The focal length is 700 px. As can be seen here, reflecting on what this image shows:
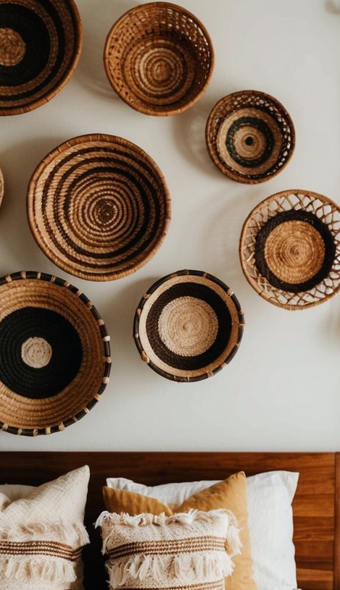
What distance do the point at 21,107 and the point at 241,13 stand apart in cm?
82

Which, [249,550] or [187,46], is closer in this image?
[249,550]

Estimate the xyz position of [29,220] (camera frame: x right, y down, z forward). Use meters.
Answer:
(-0.47, -0.24, 2.39)

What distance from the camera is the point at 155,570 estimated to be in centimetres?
185

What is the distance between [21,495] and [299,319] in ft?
3.65

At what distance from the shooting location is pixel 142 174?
2465 millimetres

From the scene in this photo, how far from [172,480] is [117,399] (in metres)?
0.34

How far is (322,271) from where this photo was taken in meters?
2.38

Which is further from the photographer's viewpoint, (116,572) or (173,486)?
(173,486)

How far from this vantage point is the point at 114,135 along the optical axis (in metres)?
2.51

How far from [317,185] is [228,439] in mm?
950

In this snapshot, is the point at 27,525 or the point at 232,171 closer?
the point at 27,525

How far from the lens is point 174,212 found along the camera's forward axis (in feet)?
8.18

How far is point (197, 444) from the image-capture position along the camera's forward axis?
2435 millimetres

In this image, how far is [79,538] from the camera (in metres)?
2.04

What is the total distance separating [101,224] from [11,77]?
58 centimetres

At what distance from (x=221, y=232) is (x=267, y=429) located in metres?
0.72

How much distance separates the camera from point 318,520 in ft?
7.72

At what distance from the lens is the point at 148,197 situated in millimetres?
2469

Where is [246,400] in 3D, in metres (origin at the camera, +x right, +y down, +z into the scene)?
(0.27, 0.38, 2.44)

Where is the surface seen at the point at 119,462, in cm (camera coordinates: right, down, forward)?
(-18, 59, 239)
